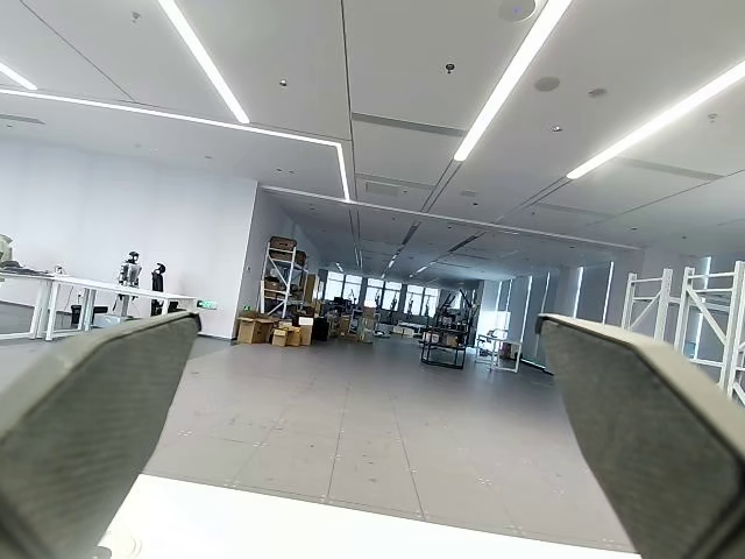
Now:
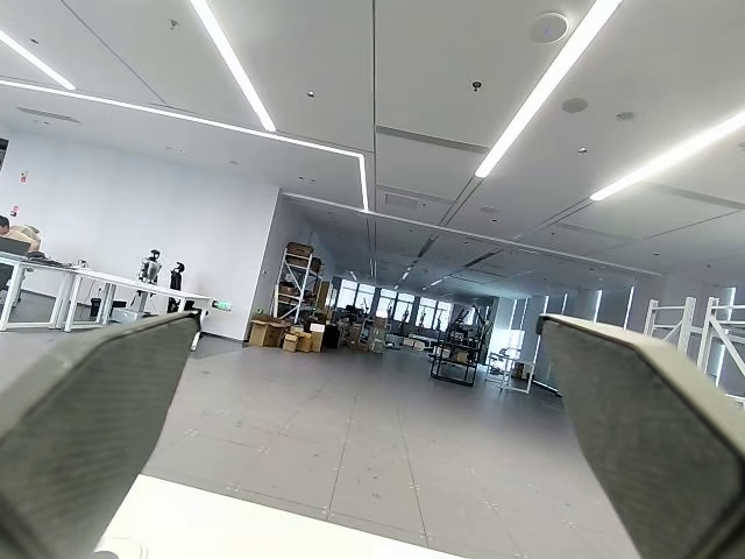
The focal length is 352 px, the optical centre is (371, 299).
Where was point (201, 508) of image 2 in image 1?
[195, 498]
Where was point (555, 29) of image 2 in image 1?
[525, 8]
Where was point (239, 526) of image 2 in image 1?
[233, 512]
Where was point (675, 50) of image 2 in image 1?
[643, 24]
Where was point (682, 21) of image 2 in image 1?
out of view
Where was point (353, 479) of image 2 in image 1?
[349, 466]
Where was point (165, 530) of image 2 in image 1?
[159, 521]
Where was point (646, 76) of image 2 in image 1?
[616, 51]
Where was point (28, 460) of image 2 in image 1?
on the gripper
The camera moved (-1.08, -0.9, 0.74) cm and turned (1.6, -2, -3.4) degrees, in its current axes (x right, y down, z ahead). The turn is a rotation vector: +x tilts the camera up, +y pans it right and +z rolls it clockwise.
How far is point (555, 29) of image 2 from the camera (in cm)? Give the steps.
Same point in image 1: (525, 8)
Lens distortion: small
Corrected for the turn = (525, 8) rotated by (-1.6, 2, 3.4) degrees = (553, 29)
Shift in x = 553 - 555 = -2 px, too small to triangulate
Depth by eye ~ 184.8 cm
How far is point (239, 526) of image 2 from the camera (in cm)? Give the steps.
Same point in image 1: (233, 512)
Lens distortion: small
Corrected for the turn = (233, 512) rotated by (-1.6, 2, 3.4) degrees = (232, 514)
Shift in y = 514 - 526 = -12 px
Pixels from centre = 514 - 299 = 215 px
Depth = (focal length * move down - pixels from centre * move ahead) / shift = (352 * (-0.9) - 215 * 0.74) / (-12) = (-316.8 - 159.1) / (-12) = -475.9 / (-12) = 39.7 cm
